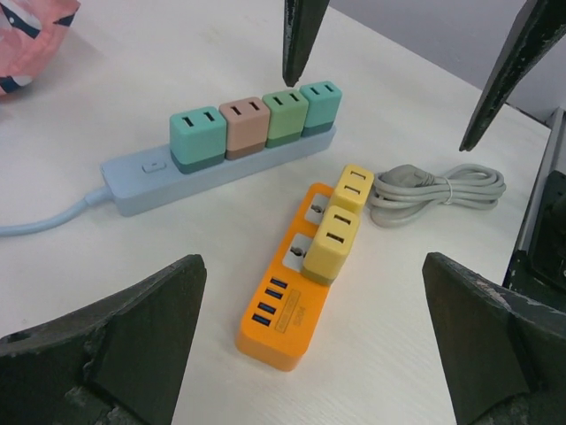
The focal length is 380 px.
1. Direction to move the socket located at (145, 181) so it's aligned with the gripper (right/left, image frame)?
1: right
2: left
1
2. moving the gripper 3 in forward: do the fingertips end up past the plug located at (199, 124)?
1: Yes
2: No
2
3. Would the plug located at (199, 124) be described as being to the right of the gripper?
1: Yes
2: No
2
